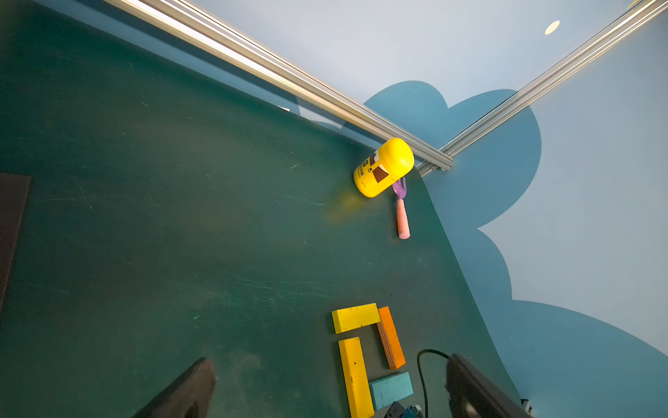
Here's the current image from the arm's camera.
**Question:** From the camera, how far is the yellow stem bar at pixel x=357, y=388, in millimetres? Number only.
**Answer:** 297

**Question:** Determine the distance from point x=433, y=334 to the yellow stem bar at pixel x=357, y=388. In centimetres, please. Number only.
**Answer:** 24.1

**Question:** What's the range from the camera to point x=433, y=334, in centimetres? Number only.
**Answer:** 46.6

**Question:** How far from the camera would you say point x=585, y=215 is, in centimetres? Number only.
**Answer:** 53.8

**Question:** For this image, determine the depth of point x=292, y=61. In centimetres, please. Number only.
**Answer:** 38.5

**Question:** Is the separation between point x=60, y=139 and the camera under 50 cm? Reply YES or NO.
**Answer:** YES

